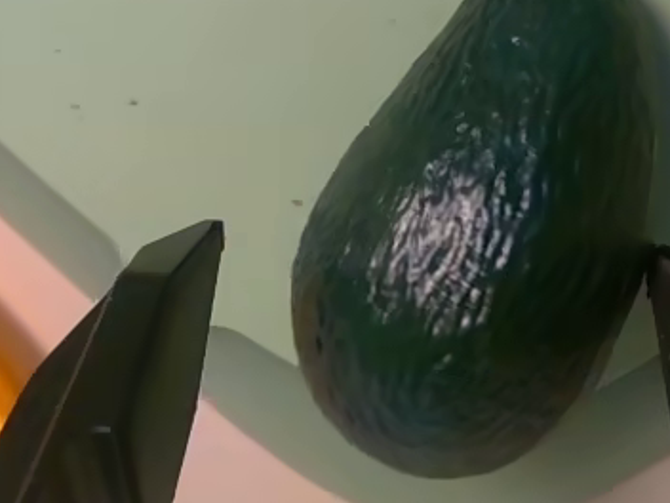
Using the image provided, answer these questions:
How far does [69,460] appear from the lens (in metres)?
0.082

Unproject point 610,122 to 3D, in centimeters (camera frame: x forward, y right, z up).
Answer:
(10.2, 3.8, 1.8)

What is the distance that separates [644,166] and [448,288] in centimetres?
3.5

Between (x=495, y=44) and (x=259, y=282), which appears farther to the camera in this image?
(x=259, y=282)

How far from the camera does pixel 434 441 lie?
11.4cm

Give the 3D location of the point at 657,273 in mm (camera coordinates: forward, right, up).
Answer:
(118, 51, -3)

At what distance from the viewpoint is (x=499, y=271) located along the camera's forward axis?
0.331 feet

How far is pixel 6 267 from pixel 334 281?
161 mm

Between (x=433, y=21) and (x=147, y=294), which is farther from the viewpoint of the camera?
(x=433, y=21)

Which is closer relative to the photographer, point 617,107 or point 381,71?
point 617,107

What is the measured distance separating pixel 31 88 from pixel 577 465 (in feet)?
0.564

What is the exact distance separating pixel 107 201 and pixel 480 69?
13.4 centimetres

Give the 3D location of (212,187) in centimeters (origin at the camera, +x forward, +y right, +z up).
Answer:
(19.2, -3.1, 1.6)

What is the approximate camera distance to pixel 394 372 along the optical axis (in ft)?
0.355

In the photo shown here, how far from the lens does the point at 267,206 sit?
0.186 metres

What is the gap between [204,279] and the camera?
119 mm

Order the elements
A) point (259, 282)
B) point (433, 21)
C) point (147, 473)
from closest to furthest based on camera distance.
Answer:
point (147, 473)
point (433, 21)
point (259, 282)

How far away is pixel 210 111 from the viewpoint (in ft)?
0.606

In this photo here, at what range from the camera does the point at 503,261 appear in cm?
10.1

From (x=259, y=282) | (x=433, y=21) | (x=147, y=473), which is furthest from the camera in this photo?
(x=259, y=282)

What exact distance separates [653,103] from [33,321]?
0.197m

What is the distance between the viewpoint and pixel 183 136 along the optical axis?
191 millimetres

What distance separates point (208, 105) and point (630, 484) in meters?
0.132
